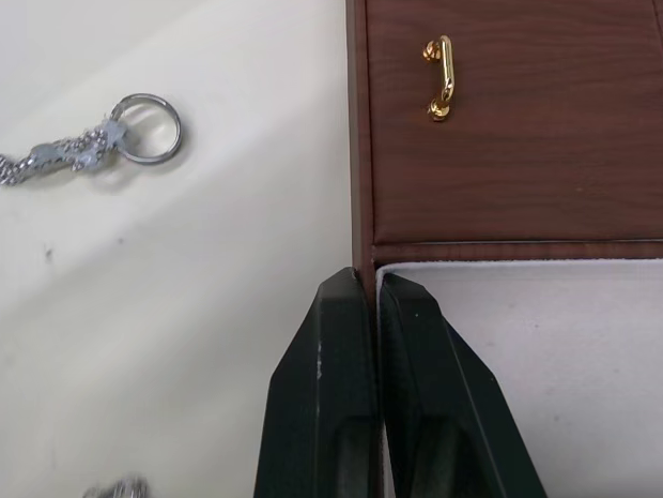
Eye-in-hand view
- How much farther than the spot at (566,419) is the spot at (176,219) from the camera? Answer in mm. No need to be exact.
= 31
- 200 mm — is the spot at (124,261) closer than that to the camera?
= yes
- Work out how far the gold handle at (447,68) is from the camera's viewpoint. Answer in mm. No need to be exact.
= 97
